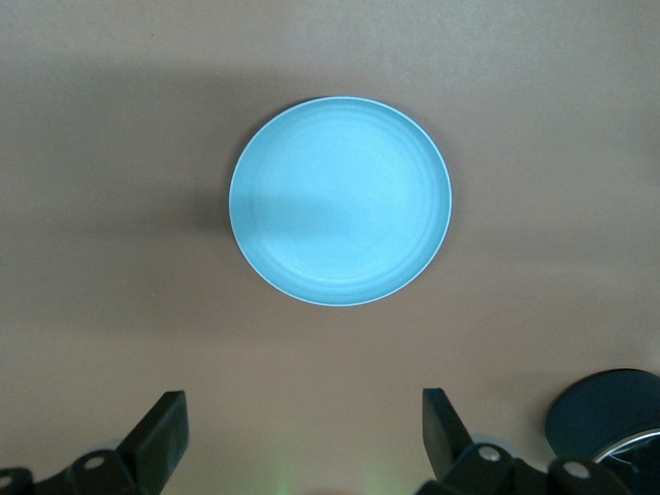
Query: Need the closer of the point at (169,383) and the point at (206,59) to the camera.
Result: the point at (206,59)
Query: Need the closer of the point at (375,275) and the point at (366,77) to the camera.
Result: the point at (366,77)
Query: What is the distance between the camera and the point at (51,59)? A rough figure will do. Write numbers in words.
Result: three hundred twenty-two millimetres
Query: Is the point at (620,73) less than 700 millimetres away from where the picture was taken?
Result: yes
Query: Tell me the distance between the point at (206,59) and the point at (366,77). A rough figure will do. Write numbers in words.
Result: one hundred thirty-one millimetres
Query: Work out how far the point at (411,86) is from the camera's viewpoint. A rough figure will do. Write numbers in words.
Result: three hundred thirty-two millimetres
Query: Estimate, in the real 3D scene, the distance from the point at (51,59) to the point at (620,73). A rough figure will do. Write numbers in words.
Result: four hundred sixty-eight millimetres
